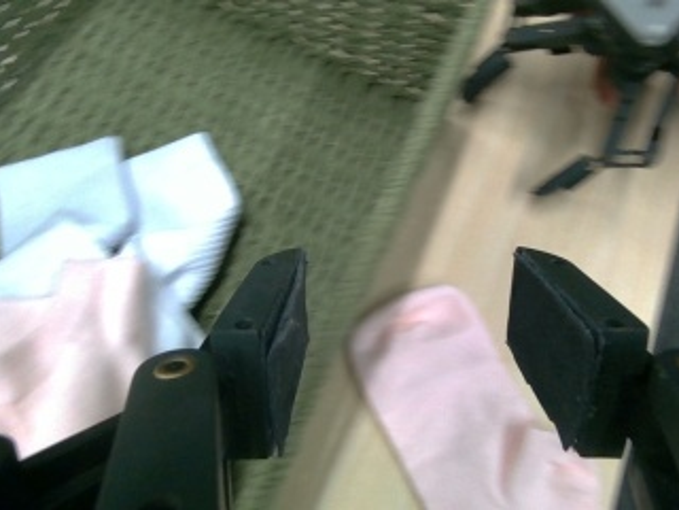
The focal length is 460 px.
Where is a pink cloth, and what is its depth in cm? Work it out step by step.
Pixel: (482, 462)
Edges: (408, 468), (515, 388)
Size in the image = √((515 - 408)² + (468 - 388)²) = 134 px
Real size ≈ 7.7 cm
Distance = focal length · real size / size in the image = 460 · 7.7 / 134 = 26.4 cm
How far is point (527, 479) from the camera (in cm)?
25.0
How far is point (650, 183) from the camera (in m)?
0.325
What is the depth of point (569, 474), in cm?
25.3
